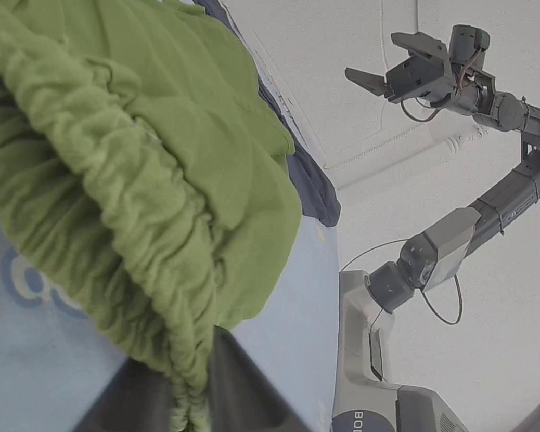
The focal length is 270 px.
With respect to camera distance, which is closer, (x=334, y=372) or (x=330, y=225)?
(x=334, y=372)

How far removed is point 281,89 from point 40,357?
3.011 feet

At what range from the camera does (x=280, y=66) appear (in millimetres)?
820

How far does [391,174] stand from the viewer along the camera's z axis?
871 mm

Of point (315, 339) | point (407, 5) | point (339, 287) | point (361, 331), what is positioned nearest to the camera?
point (315, 339)

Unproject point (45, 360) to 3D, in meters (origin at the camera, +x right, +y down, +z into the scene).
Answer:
(-0.066, 0.049, 0.060)

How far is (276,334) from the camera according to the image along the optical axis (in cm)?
21.1

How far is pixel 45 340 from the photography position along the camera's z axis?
0.06 m

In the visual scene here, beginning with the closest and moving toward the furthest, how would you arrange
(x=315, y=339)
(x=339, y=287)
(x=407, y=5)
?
(x=315, y=339) → (x=339, y=287) → (x=407, y=5)

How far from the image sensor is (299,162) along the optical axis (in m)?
0.56

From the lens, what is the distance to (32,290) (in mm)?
63

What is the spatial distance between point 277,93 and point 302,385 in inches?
31.63

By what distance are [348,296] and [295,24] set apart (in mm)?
792

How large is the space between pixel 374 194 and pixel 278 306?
744 mm

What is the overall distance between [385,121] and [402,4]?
0.38 metres

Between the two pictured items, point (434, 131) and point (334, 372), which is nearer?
point (334, 372)

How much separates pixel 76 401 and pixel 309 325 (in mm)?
251

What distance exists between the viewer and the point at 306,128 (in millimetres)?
877

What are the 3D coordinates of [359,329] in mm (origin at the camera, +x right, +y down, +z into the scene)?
(154, 186, 444)

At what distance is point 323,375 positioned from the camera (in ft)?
0.92

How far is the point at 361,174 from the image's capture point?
904 millimetres

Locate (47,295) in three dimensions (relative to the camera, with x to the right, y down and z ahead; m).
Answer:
(-0.071, 0.029, 0.068)

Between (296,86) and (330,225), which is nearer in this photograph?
(330,225)
